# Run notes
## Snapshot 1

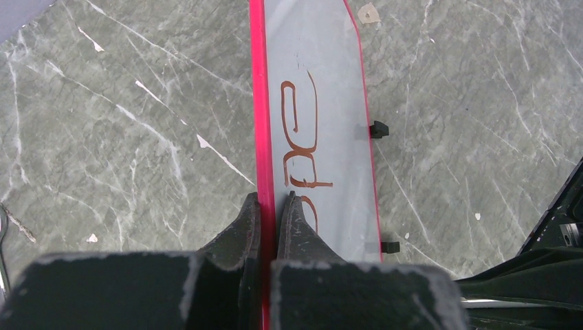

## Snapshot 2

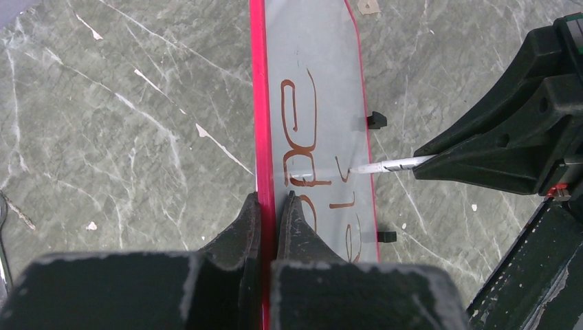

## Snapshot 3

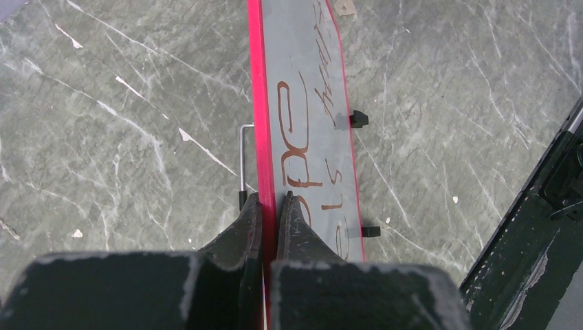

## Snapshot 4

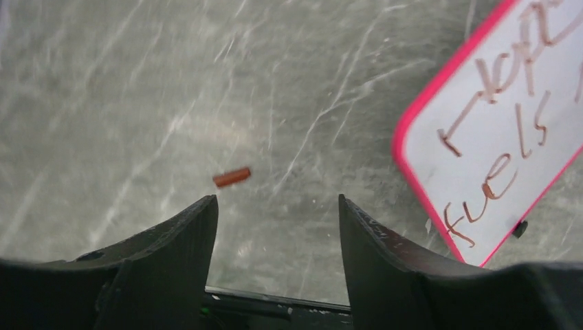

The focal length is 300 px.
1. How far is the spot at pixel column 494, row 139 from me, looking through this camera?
Its depth is about 0.236 metres.
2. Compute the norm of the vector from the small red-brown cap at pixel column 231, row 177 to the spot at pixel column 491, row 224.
Around 0.280 metres, point to point.
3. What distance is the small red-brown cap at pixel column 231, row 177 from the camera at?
About 0.330 metres.
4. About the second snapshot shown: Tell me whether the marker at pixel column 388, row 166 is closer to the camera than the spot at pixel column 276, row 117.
No
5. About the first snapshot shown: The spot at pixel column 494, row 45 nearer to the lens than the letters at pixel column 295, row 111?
No
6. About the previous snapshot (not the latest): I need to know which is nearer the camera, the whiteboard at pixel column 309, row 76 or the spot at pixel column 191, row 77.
The whiteboard at pixel column 309, row 76 sits closer.
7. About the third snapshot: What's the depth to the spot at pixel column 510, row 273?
0.411 metres, roughly.
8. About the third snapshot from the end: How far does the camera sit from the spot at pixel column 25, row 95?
I'd estimate 0.377 metres.
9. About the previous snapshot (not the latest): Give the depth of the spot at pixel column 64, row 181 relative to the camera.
0.371 metres from the camera.
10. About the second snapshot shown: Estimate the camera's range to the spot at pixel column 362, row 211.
Estimated at 0.294 metres.
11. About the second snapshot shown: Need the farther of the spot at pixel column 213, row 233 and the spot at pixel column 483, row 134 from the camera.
I'd go with the spot at pixel column 213, row 233.
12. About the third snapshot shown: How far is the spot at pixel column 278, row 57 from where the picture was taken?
I'd say 0.159 metres.
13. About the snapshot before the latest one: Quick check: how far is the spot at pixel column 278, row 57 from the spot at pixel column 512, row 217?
It's about 0.444 metres.
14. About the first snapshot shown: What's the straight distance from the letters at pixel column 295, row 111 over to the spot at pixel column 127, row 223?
About 0.305 metres.
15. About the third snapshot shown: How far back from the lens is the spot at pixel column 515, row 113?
The spot at pixel column 515, row 113 sits about 0.453 metres away.
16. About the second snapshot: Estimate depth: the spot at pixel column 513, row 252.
I'd say 0.406 metres.
